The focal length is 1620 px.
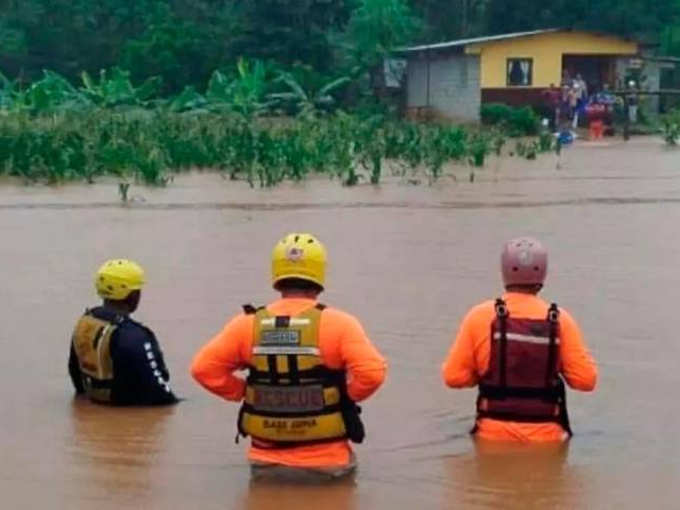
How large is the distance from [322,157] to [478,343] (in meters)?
19.7

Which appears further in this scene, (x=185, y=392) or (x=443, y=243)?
(x=443, y=243)

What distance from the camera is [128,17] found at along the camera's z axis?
5783 centimetres

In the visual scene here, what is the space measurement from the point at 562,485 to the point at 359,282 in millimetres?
6516

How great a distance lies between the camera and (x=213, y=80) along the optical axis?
42165 millimetres

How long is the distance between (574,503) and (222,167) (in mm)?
20117

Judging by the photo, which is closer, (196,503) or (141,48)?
(196,503)

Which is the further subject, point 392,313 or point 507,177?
point 507,177

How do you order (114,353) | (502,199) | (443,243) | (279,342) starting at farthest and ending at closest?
(502,199)
(443,243)
(114,353)
(279,342)

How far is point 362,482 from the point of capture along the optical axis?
6.73 meters

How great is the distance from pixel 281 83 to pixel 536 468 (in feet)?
132

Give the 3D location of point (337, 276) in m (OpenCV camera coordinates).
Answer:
(-0.02, 0.18, 13.47)

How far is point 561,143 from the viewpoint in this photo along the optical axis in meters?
37.2

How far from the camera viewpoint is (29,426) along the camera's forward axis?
7922 mm

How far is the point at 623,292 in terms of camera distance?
12.8m

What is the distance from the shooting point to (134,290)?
314 inches

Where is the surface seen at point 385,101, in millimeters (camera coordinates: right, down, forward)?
(1418, -4821, 50715)

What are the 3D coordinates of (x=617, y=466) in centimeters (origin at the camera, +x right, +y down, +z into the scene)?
(123, 94, 713)

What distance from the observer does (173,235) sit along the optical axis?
16989 millimetres

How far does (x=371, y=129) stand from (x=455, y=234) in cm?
1552

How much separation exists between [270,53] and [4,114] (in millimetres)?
22791

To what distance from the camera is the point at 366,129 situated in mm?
32030

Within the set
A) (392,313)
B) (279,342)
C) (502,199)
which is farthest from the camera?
(502,199)
